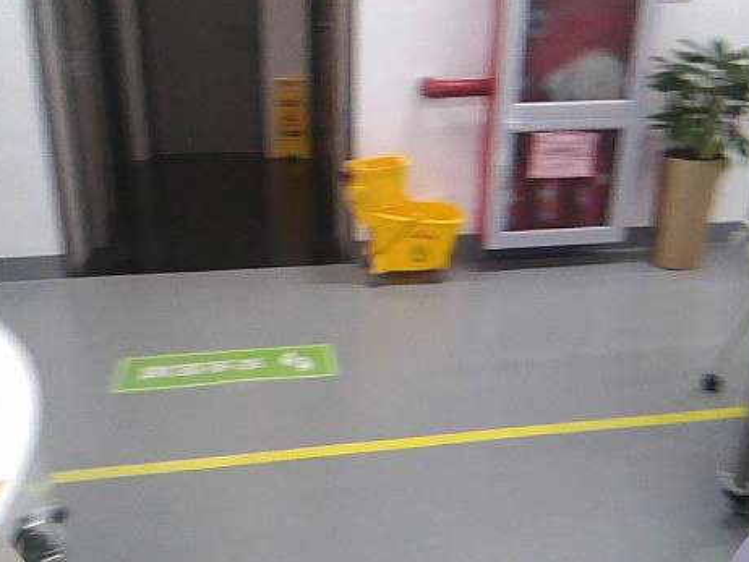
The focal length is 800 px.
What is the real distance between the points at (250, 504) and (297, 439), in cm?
27.3
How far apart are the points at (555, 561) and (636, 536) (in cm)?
24.0
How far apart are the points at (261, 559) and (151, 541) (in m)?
0.30
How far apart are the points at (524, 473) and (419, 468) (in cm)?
31.3
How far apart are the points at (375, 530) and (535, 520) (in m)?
0.43
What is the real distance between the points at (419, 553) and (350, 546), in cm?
18.6
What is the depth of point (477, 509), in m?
2.12
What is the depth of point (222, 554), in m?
2.02
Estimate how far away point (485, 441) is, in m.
2.48
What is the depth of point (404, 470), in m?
2.28
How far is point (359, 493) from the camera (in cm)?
218.3
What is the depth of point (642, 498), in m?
2.21
